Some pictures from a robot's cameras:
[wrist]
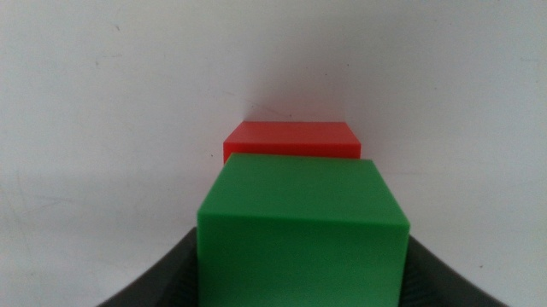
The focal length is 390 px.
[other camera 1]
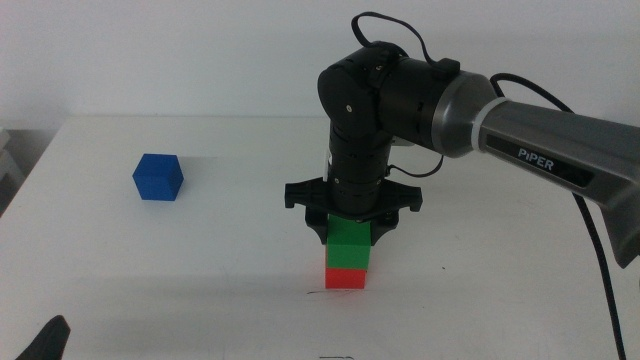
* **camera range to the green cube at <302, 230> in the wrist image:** 9.9 cm.
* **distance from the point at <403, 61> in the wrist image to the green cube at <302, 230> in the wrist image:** 11.0 cm.
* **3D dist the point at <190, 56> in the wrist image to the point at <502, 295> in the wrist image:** 19.6 cm.
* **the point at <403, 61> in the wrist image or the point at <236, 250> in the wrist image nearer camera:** The point at <236, 250> in the wrist image.
